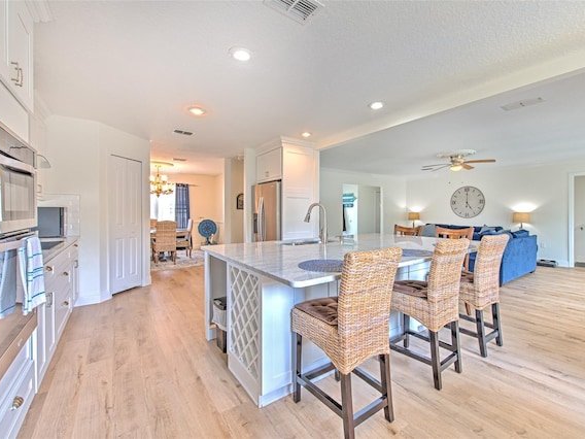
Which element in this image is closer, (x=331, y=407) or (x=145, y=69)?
(x=331, y=407)

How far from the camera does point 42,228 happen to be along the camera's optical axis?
131 inches

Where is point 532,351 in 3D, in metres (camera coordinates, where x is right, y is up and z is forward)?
(2.01, -1.11, 2.25)

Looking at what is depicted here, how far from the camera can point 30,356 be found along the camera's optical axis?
5.51ft

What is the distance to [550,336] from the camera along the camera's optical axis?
253cm

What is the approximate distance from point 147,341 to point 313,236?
3033 mm

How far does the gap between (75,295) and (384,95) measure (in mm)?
4046

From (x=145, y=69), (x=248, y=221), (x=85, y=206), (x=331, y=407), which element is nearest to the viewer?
(x=331, y=407)

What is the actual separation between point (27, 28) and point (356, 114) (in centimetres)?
279

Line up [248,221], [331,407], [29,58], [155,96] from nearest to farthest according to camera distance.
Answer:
[331,407] → [29,58] → [155,96] → [248,221]

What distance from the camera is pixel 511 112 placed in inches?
124

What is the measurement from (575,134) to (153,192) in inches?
316

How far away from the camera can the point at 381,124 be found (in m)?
3.41

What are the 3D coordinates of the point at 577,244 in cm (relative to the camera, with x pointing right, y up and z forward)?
(694, -61, 649)

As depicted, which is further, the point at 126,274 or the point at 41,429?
the point at 126,274

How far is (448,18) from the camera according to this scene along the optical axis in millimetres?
1613

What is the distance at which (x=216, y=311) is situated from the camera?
2.37m

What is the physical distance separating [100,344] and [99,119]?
104 inches

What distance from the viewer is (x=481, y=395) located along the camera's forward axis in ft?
5.69

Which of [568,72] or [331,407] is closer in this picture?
[331,407]

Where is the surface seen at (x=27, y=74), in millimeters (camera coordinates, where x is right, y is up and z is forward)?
(-1510, 828, 1671)

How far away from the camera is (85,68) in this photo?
2289 mm

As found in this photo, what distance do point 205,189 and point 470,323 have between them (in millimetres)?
8319
